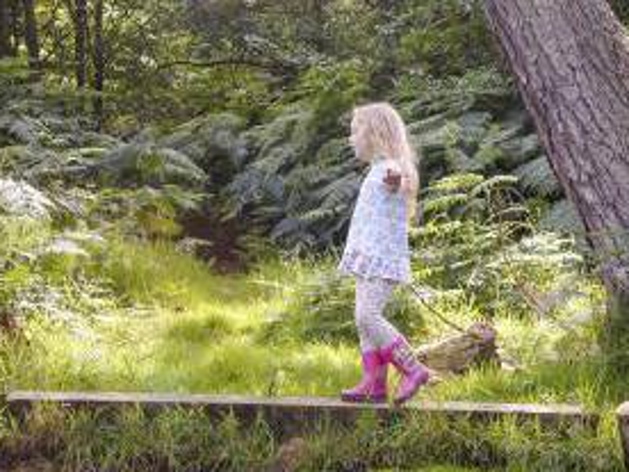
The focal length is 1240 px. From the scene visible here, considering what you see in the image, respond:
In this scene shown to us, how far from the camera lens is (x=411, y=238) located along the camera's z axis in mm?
9735

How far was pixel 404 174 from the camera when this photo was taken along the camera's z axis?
612 centimetres

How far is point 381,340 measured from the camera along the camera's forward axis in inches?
241

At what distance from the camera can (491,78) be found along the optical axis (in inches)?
484

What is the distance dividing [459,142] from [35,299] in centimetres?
510

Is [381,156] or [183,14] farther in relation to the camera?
[183,14]

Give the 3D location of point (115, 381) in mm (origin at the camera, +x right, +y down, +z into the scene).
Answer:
(-1096, 803, 6774)

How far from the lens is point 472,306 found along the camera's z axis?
28.3 ft

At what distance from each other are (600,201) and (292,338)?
83.1 inches

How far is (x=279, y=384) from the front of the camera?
6868mm

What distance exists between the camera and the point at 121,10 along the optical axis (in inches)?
645

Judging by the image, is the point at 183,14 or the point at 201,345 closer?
the point at 201,345

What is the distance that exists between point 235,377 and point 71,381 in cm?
102

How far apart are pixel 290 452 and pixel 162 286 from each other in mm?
4255

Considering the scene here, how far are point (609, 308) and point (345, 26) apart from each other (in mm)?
8610

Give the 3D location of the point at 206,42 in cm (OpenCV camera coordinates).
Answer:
(-143, -257, 1641)

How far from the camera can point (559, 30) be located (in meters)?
7.72

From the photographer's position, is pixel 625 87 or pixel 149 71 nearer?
pixel 625 87

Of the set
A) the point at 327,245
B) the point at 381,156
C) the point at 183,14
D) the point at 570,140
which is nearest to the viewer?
the point at 381,156

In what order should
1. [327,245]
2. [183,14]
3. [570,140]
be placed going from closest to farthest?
1. [570,140]
2. [327,245]
3. [183,14]

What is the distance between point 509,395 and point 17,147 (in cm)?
672

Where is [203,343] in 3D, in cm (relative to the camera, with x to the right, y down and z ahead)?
(-73, 71, 820)

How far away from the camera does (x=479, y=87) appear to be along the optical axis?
12.2 m
